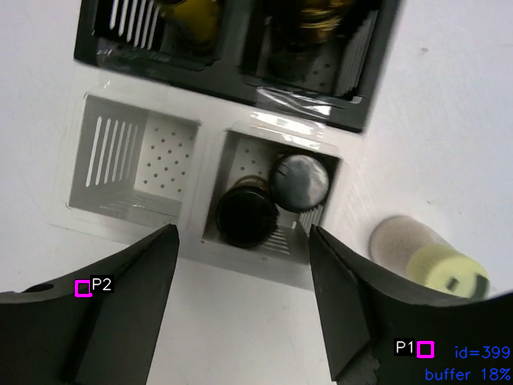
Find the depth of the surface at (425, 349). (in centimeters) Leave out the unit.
5
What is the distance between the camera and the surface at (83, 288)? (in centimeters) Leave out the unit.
7
